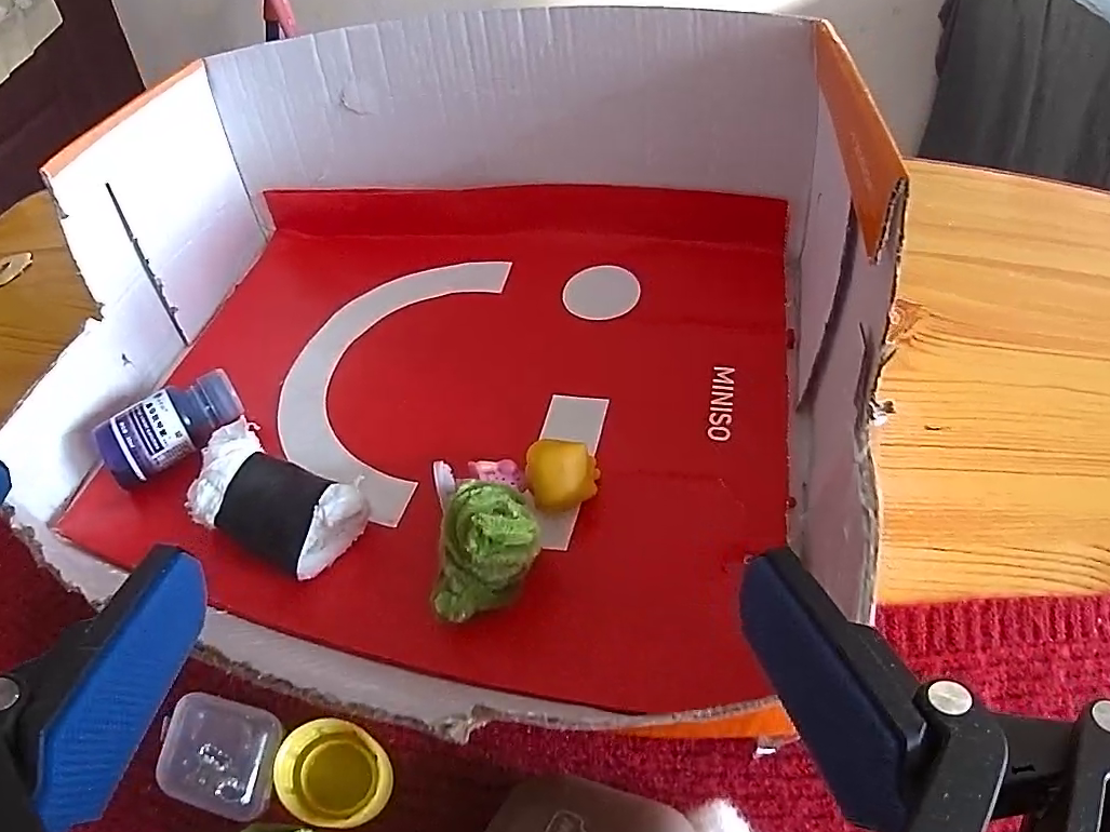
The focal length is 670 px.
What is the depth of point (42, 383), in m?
0.226
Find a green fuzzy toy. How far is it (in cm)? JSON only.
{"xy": [487, 545], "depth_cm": 16.2}
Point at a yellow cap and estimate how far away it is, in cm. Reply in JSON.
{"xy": [332, 769], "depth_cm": 15.4}
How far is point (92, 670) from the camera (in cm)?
7.1
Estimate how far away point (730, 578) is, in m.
0.169
